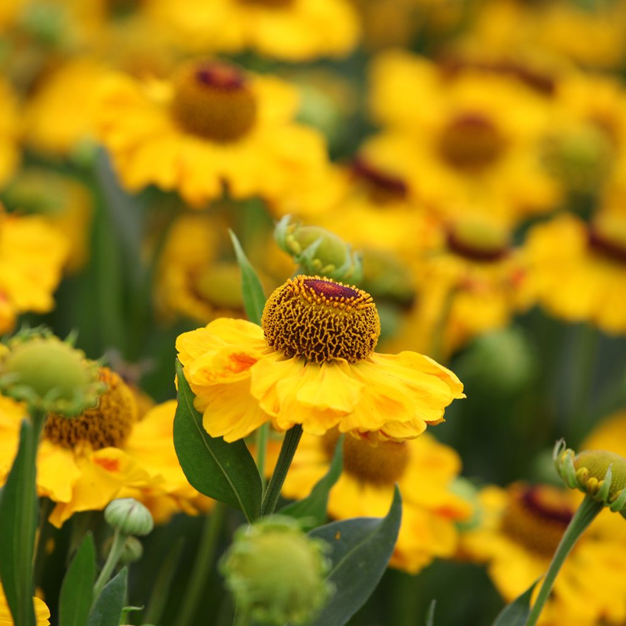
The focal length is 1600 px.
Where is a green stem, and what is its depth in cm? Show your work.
Position in the image: (281, 469)
Endpoints: (262, 516), (297, 423)
Size in the image = √((297 - 262)² + (516 - 423)²) = 99 px
True size ≈ 1.6 cm
Distance = focal length · true size / size in the image = 1600 · 1.6 / 99 = 25.9 cm
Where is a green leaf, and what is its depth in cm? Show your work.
Position in the image: (214, 458)
Endpoints: (176, 360), (255, 518)
Size in the image = √((255 - 176)² + (518 - 360)²) = 177 px
True size ≈ 3.0 cm
Distance = focal length · true size / size in the image = 1600 · 3.0 / 177 = 27.1 cm
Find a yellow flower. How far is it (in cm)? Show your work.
Position in the image: (312, 370)
Endpoints: (179, 356), (462, 386)
Size in the image = √((462 - 179)² + (386 - 356)²) = 285 px
True size ≈ 4.9 cm
Distance = focal length · true size / size in the image = 1600 · 4.9 / 285 = 27.5 cm
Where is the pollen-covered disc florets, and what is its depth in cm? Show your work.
Position in the image: (321, 320)
Endpoints: (263, 312), (380, 329)
Size in the image = √((380 - 263)² + (329 - 312)²) = 118 px
True size ≈ 2.1 cm
Distance = focal length · true size / size in the image = 1600 · 2.1 / 118 = 28.5 cm
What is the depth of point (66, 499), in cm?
29.1
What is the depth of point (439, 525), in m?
0.367
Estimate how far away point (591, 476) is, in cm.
28.4
